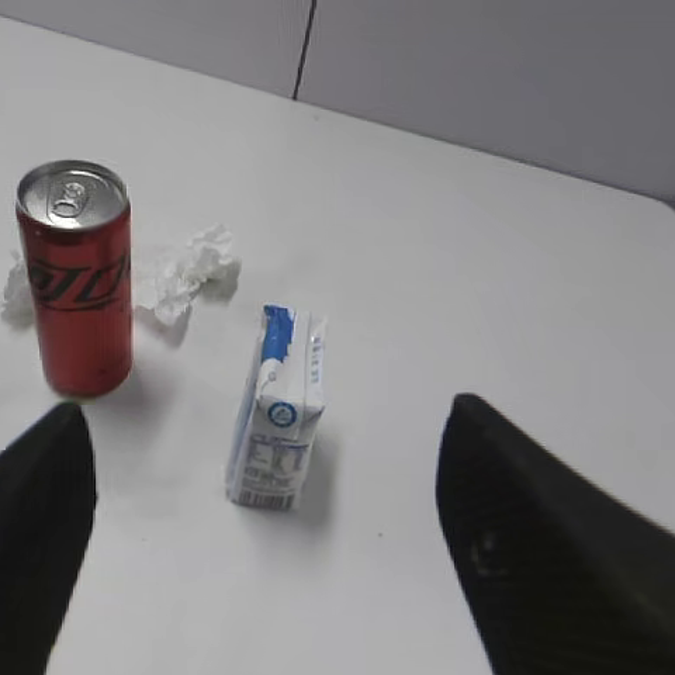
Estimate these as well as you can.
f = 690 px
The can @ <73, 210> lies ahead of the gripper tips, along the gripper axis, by 8.9 inches.
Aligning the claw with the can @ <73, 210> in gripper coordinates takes 3.6 inches to the left and 0.8 inches down.
